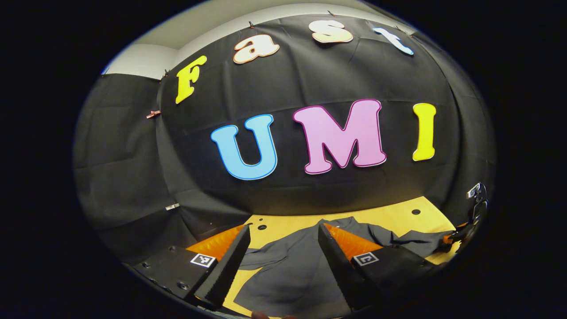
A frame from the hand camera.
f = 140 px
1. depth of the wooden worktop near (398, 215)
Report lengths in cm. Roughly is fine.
49
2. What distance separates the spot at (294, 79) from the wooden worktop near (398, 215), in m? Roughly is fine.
0.88
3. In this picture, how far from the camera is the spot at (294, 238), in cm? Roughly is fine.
58
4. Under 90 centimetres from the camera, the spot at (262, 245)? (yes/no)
yes
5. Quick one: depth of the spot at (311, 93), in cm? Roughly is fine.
49
